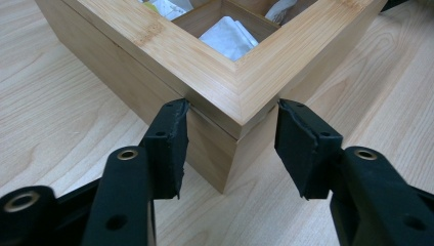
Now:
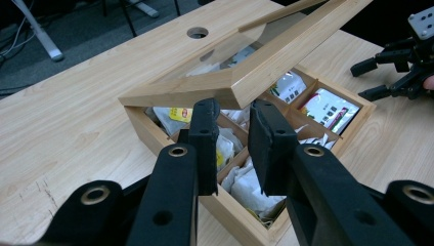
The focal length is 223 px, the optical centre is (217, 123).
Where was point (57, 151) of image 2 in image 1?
out of view
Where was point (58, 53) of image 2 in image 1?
hidden
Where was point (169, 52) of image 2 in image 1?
out of view
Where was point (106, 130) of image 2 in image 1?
[9, 30]
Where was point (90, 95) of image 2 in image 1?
out of view
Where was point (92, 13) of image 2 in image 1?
out of view
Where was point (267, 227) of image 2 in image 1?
hidden
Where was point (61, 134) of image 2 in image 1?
out of view
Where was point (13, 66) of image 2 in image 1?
out of view
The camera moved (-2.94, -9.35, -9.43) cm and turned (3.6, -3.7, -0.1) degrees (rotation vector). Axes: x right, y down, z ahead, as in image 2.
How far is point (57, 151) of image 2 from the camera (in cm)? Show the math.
Same point in image 1: out of view, so can't triangulate
Estimated depth ≈ 32.1 cm
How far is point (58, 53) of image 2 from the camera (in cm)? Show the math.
Same point in image 1: hidden, so can't triangulate
Estimated depth ≈ 144.4 cm
